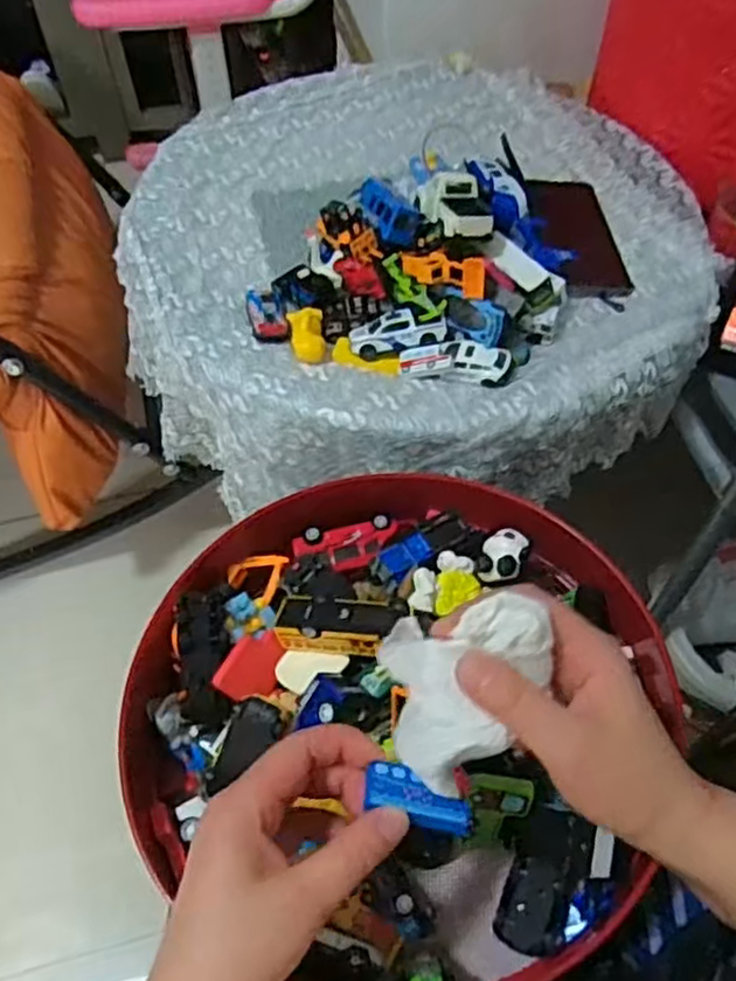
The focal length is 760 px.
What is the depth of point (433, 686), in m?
0.331
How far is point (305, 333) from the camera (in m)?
0.639
